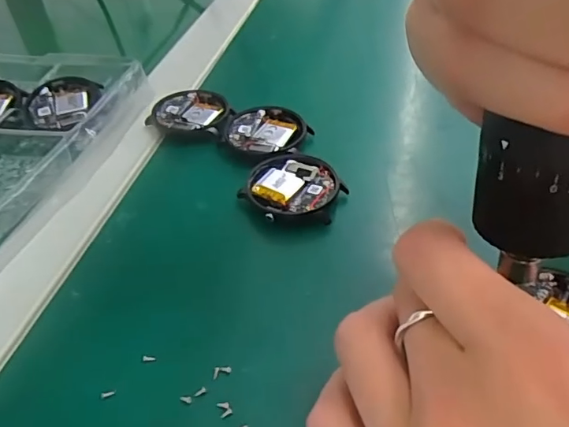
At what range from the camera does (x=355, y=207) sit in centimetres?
105.3

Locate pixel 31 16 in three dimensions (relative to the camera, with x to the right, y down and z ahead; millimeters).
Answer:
(-427, -333, 821)

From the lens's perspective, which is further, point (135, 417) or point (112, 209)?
point (112, 209)

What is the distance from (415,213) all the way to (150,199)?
0.883 meters

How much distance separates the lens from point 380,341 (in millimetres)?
132

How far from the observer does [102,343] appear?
0.615 feet

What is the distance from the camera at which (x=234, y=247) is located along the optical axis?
8.88 inches

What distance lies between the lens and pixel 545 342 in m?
0.096

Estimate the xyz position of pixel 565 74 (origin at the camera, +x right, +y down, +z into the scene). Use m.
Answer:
(0.056, -0.028, 0.098)

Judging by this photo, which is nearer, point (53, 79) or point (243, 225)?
point (243, 225)

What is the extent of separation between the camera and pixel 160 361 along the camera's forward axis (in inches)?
7.11

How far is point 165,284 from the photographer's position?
0.209 m

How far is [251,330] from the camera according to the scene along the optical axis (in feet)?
0.631

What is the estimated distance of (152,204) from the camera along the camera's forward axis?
0.247 metres

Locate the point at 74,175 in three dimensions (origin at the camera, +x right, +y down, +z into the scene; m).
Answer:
(-0.113, -0.021, 0.263)

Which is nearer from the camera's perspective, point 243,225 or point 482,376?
point 482,376

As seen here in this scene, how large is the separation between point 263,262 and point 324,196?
0.043 meters

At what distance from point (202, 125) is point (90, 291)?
0.118 metres

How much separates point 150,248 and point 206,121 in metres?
0.093

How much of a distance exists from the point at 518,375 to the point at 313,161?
0.548 feet

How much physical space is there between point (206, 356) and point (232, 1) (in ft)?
1.231

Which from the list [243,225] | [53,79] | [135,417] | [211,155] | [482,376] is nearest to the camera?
[482,376]

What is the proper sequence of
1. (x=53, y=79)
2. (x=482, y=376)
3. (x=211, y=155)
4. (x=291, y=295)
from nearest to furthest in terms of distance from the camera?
(x=482, y=376) → (x=291, y=295) → (x=211, y=155) → (x=53, y=79)
